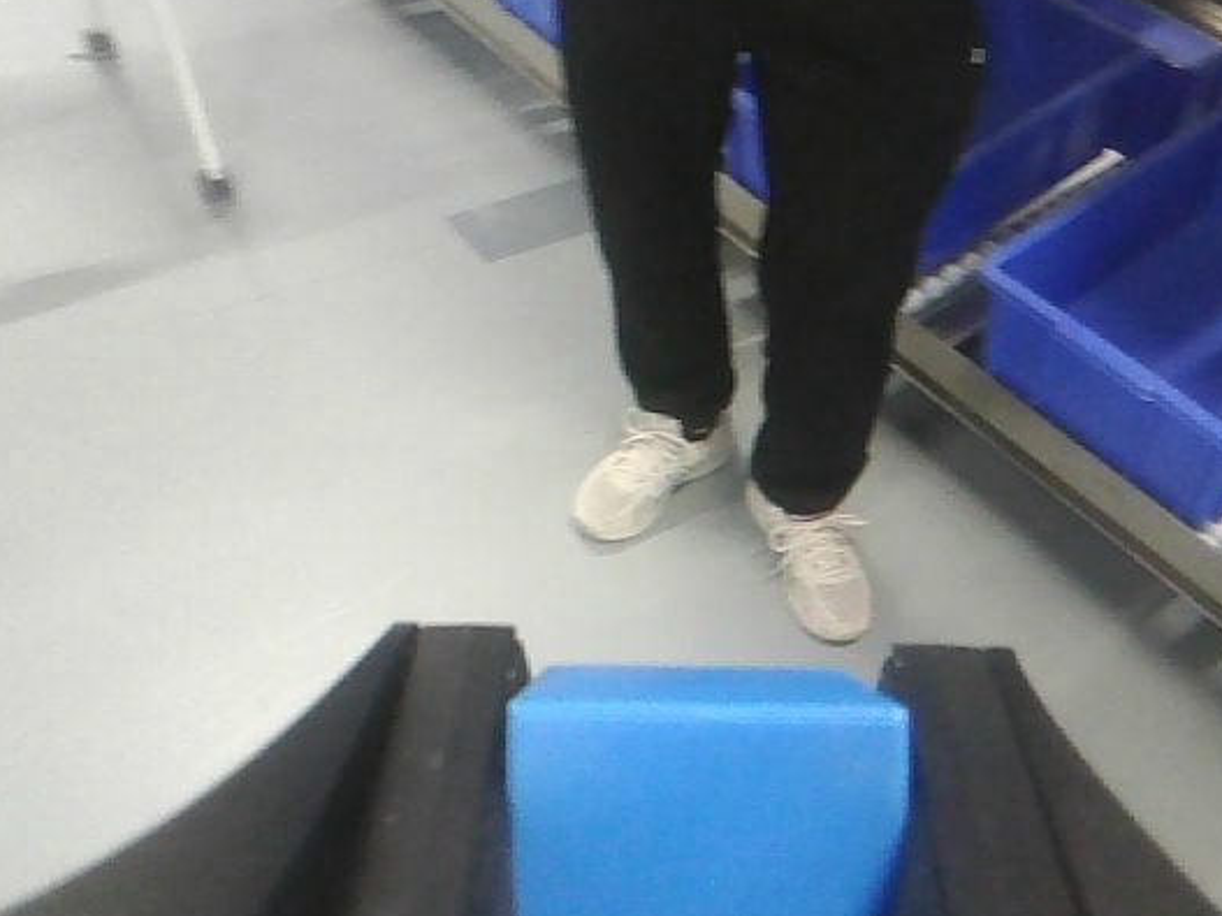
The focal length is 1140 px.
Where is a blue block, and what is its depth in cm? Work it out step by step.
Pixel: (708, 815)
Opposite edges: (516, 872), (889, 877)
Apparent size = √((889 − 516)² + (877 − 872)²) = 373 px
Physical size ≈ 3.2 cm
Distance = focal length × physical size ÷ apparent size = 1140 × 3.2 ÷ 373 = 9.8 cm
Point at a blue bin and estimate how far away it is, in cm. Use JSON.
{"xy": [1193, 316], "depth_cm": 142.2}
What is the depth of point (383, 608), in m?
1.29
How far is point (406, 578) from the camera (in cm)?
131.9
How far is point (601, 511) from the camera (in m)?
1.41
